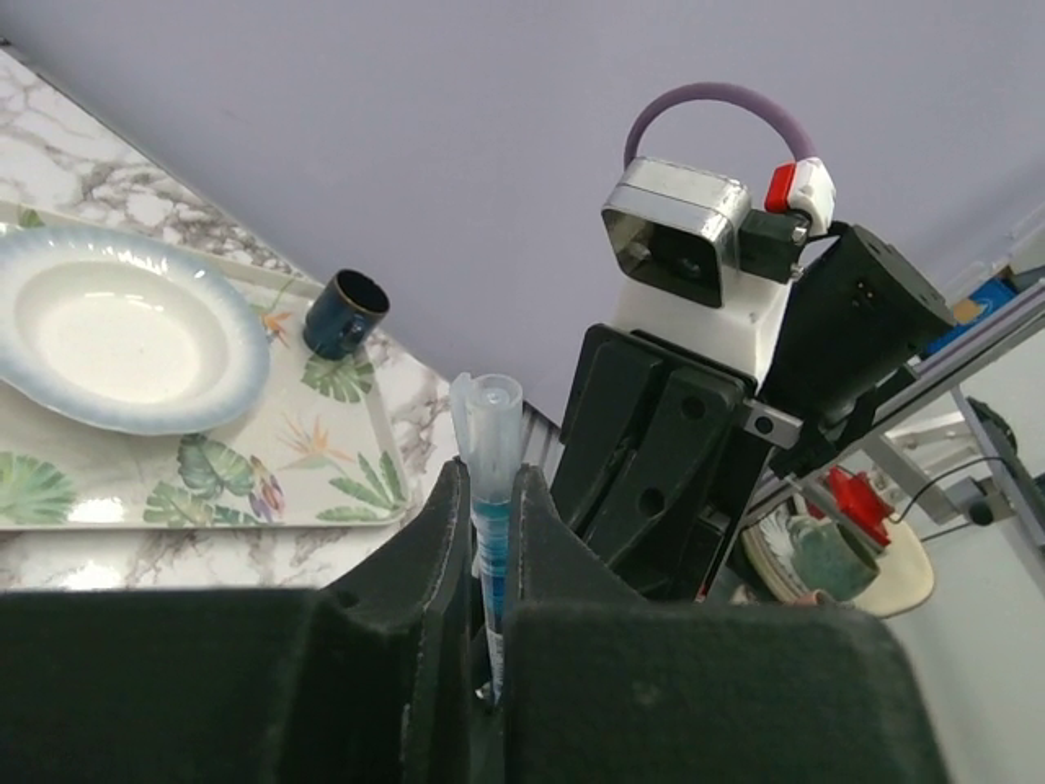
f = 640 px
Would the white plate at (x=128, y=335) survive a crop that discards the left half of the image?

No

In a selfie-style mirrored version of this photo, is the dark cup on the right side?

Yes

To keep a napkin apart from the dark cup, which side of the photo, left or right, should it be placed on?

Right

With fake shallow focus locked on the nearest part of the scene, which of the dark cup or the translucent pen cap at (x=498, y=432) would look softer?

The dark cup

